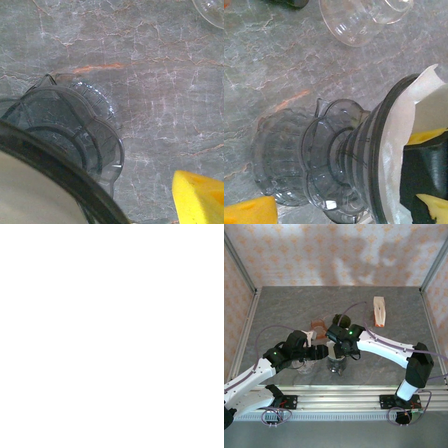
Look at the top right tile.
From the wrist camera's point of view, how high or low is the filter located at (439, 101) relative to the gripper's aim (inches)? 1.4 in up.
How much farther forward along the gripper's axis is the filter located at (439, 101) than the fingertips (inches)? 1.5 in.
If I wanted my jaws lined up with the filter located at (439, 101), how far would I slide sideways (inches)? 2.0 in to the right.
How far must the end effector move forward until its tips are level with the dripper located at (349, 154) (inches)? 1.6 in.
